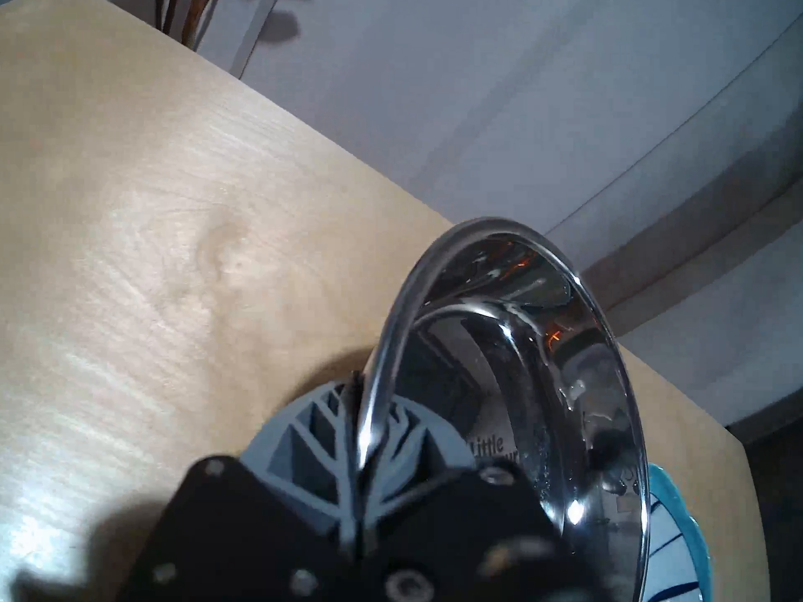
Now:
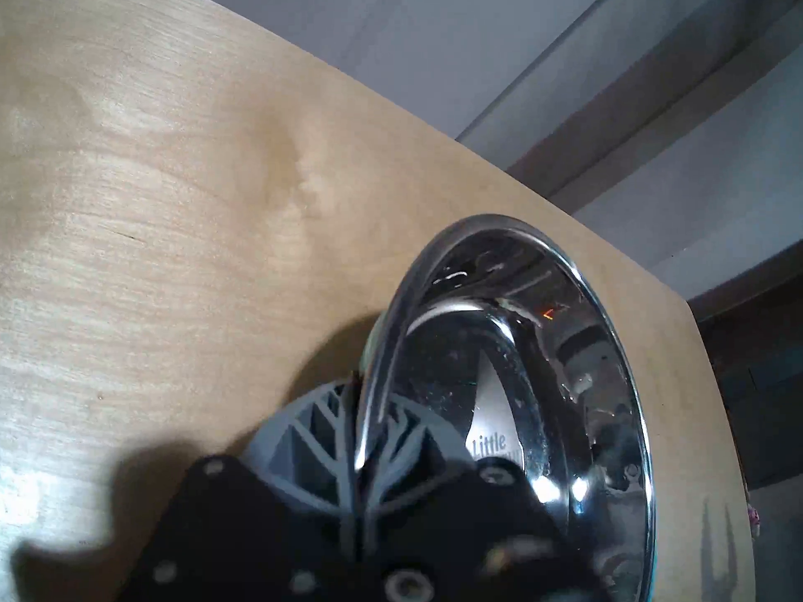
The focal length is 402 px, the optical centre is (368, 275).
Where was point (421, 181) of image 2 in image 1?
hidden
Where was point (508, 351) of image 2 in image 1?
moved
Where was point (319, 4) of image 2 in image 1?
[406, 124]
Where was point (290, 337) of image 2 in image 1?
hidden
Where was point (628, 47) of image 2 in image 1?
[691, 178]
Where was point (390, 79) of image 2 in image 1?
[465, 196]
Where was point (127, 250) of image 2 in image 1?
hidden
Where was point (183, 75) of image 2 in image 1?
[389, 263]
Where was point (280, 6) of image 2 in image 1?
[371, 122]
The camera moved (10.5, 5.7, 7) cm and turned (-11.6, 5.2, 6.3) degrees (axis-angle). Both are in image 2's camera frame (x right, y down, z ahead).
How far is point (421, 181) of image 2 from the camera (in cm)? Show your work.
Match in image 1: hidden, so can't triangulate
Depth: about 34.7 cm
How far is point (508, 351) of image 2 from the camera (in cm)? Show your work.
Match in image 1: it moved, so can't triangulate
Depth: about 21.6 cm
